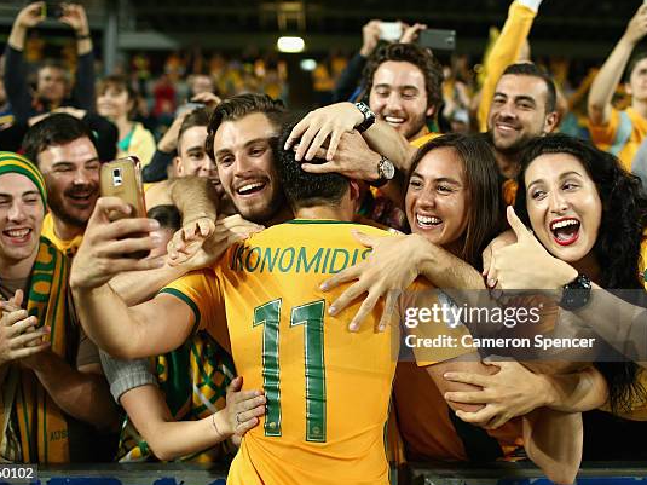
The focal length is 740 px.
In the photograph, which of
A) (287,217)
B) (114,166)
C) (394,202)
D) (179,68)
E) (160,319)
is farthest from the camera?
(179,68)

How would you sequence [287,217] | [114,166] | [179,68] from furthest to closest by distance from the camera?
1. [179,68]
2. [287,217]
3. [114,166]

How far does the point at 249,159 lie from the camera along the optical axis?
7.76 feet

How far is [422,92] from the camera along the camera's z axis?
3725mm

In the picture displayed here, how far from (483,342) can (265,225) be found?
0.80 meters

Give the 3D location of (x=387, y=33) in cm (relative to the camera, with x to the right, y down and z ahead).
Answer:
(40, -131, 461)

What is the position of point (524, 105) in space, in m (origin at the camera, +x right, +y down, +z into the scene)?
(1.04, -0.71, 3.84)

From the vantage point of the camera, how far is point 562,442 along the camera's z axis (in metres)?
2.13

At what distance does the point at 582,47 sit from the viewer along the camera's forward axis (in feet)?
52.3

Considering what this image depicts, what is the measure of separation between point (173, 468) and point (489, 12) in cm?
1538

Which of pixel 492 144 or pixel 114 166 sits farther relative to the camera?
pixel 492 144

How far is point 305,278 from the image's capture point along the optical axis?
77.0 inches

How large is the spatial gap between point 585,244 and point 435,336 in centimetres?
80

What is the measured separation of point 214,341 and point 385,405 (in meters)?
0.76

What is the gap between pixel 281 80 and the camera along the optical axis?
13816 millimetres

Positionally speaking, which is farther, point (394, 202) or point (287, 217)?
point (394, 202)

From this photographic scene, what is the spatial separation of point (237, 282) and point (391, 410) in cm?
72

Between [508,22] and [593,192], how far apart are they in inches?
85.5

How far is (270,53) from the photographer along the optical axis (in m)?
15.9

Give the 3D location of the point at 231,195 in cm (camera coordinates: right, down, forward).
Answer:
(-30, -16, 243)

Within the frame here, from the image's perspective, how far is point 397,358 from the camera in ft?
6.86

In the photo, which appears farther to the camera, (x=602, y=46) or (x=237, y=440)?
(x=602, y=46)

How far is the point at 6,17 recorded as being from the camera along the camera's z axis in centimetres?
1527
